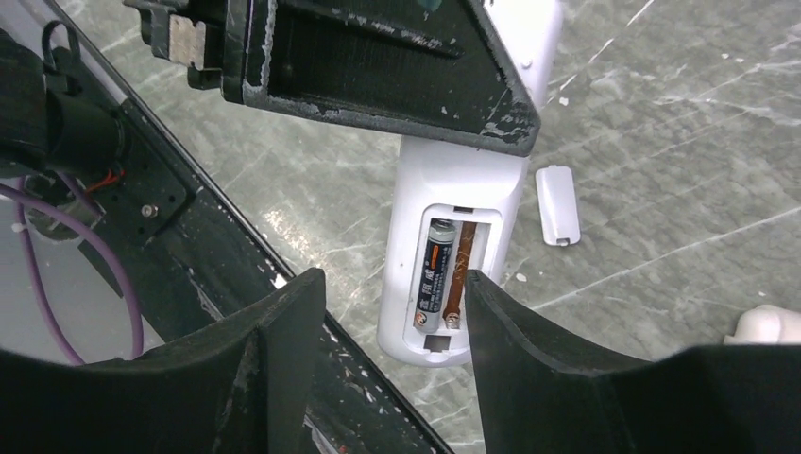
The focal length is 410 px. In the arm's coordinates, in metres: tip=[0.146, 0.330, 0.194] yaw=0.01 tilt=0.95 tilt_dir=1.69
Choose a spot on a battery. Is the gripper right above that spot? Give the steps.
Battery: pixel (443, 229)
Where the gripper would land: (392, 276)
Error right in the picture ~ 0.019 m
Error up in the picture ~ 0.016 m
Picture right, in the arm's axes = (cos(yaw), sin(yaw)) = (cos(0.01), sin(0.01)) = (1.000, 0.010)
Picture up, in the arm's axes = (-sin(yaw), cos(yaw)) = (-0.010, 1.000)
Move = error right * picture right + error up * picture up = 0.019 * (1.000, 0.010) + 0.016 * (-0.010, 1.000) = (0.019, 0.016) m
Goal = tip + move = (0.146, 0.330) + (0.019, 0.016) = (0.165, 0.346) m
Length of the move = sqrt(0.019**2 + 0.016**2) = 0.025 m
Lined up (within 0.02 m)? 0.025 >= 0.02, so no
